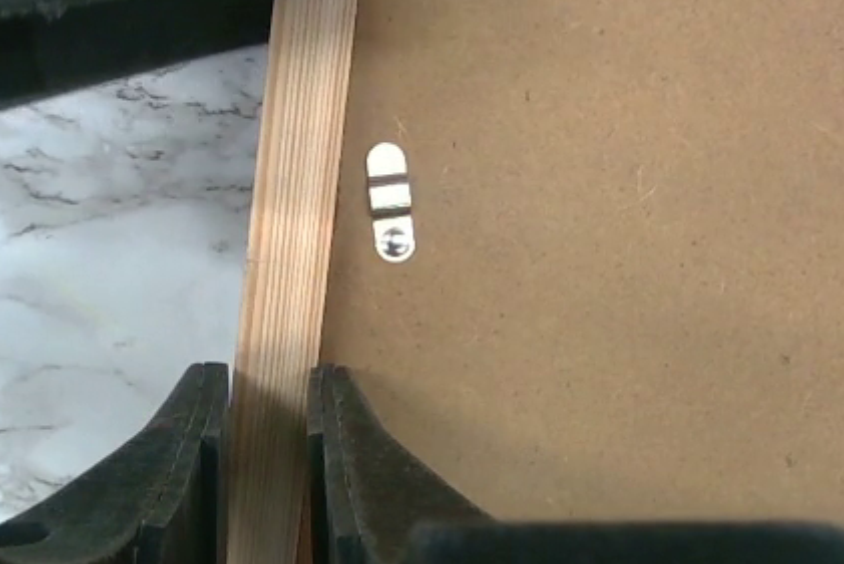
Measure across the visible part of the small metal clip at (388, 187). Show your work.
Actual size ≈ 3.0 cm
Endpoints: (384, 143), (396, 261)
Size in the image = √((396 - 384)² + (261 - 143)²) = 119 px
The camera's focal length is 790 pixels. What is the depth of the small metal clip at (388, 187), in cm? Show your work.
Distance from the camera = focal length · actual size / size in the image = 790 · 3.0 / 119 = 19.9 cm
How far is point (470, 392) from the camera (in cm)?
20.1
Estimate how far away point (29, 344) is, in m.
0.26
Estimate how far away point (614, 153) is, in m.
0.20
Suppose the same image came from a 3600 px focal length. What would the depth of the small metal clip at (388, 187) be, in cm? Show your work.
Distance from the camera = focal length · actual size / size in the image = 3600 · 3.0 / 119 = 90.8 cm
